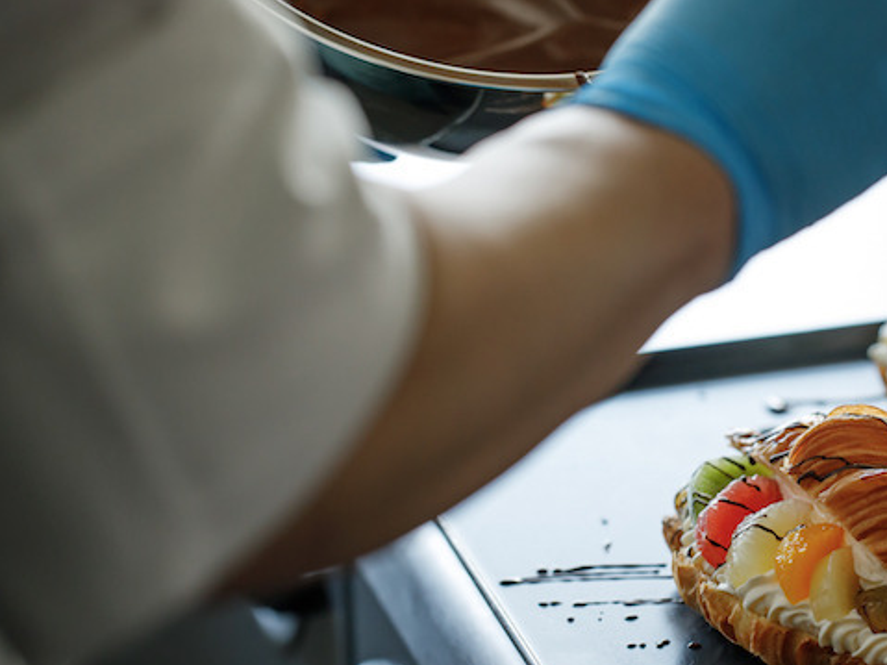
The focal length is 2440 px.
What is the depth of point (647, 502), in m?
1.043
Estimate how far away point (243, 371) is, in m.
0.657
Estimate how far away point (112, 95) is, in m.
0.641
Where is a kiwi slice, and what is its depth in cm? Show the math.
Pixel: (719, 478)
Edge pixels: (687, 497), (752, 460)
Apparent size = √((752 - 687)² + (497 - 460)²) = 75 px
Real size ≈ 3.0 cm
Distance from the camera = focal length × real size / apparent size = 2440 × 3.0 / 75 = 97.6 cm
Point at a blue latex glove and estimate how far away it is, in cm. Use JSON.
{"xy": [800, 47], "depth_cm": 78.6}
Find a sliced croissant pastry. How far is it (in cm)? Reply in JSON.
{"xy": [830, 547], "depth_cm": 96.3}
